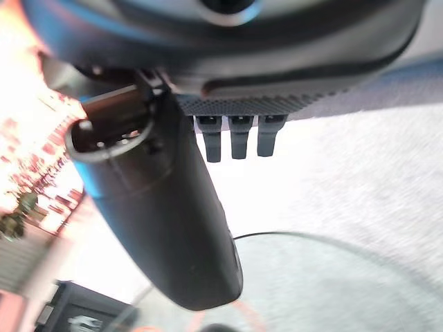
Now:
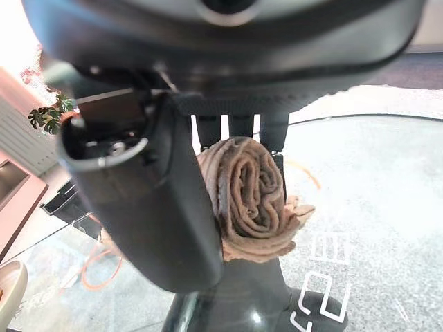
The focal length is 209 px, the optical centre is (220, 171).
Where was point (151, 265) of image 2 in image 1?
on the gripper
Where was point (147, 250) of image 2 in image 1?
on the gripper
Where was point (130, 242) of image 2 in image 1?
on the gripper
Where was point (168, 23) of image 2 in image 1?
on the gripper
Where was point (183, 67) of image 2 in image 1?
on the gripper
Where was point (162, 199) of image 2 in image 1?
on the gripper
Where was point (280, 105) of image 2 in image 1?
on the gripper
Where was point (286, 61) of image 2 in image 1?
on the gripper
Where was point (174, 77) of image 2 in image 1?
on the gripper
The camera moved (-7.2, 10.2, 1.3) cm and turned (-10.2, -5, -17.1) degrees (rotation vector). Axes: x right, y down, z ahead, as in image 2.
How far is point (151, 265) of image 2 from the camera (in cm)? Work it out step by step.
Match in image 1: it moves with the camera, so can't triangulate
Estimated depth ~ 7.7 cm
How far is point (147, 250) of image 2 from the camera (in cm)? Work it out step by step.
Match in image 1: it moves with the camera, so can't triangulate
Estimated depth ~ 7.2 cm
